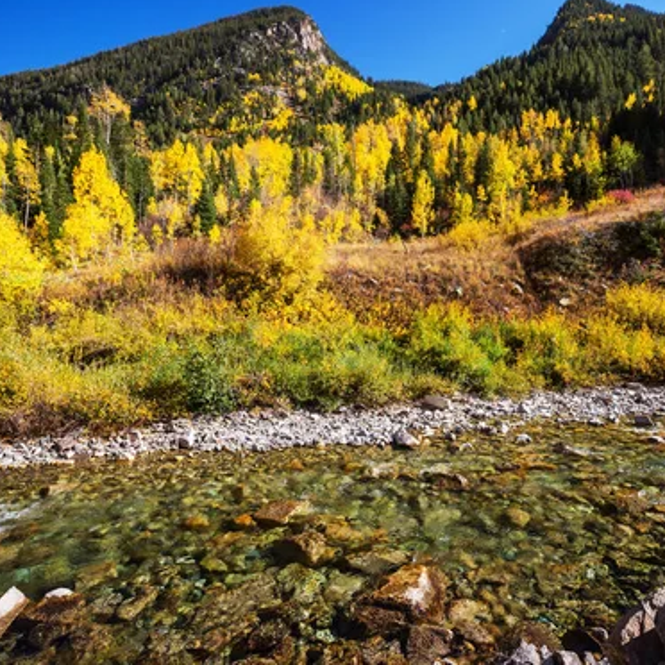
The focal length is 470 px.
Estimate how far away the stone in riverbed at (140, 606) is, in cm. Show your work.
Edges: (118, 619), (157, 586)
True size ≈ 41.9 cm
Size in pixels = √((157 - 118)² + (619 - 586)²) = 51 px
Distance from the camera = focal length · true size / size in pixels = 470 · 41.9 / 51 = 386.1 cm
